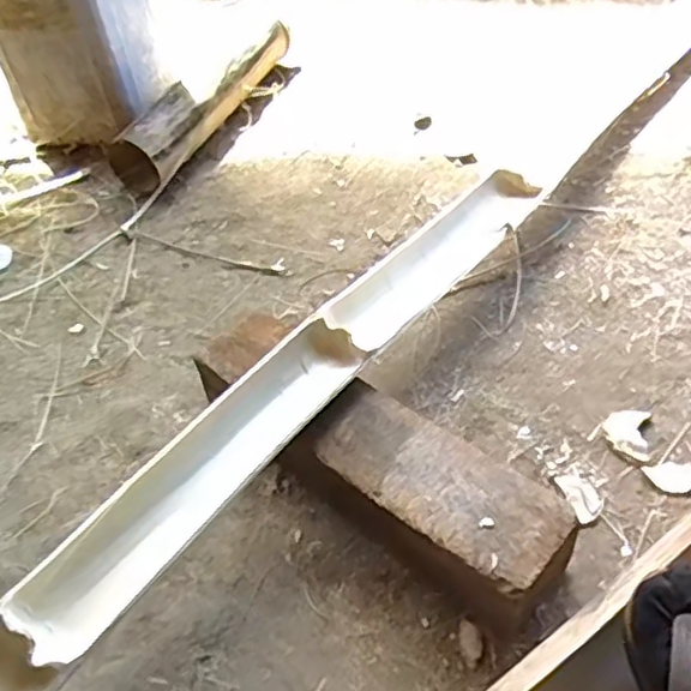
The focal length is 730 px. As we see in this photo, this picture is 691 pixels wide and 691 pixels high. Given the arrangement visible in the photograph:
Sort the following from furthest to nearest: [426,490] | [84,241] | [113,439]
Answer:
1. [84,241]
2. [113,439]
3. [426,490]

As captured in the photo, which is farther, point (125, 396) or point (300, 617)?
point (125, 396)

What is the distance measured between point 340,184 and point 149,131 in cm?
31.1

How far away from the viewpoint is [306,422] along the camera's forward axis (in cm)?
75.6

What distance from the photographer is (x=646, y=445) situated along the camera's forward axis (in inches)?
31.33

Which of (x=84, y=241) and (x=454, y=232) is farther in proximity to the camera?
(x=84, y=241)

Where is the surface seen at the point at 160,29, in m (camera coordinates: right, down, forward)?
(-0.404, -0.690, 1.596)

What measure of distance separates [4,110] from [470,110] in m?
0.882

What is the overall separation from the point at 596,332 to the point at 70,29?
3.059 feet

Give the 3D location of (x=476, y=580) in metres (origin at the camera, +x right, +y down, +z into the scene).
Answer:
(0.113, 0.202, 0.629)

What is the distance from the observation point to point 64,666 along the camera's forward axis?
0.557 meters

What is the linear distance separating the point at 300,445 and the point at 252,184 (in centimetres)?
57.6

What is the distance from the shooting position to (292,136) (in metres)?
1.293

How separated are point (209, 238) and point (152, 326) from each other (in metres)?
0.187

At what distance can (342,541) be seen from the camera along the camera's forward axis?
76.5 cm

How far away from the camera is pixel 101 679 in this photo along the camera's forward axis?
2.221ft

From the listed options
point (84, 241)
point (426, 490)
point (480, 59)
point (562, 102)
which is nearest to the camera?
point (426, 490)

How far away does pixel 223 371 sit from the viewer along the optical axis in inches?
31.34

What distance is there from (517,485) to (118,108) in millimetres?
978

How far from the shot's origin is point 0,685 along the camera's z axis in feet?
1.831

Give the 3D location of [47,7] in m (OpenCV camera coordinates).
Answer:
(-0.464, -0.526, 1.138)

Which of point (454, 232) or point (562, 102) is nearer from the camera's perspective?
point (454, 232)

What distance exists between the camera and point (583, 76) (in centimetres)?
135.3
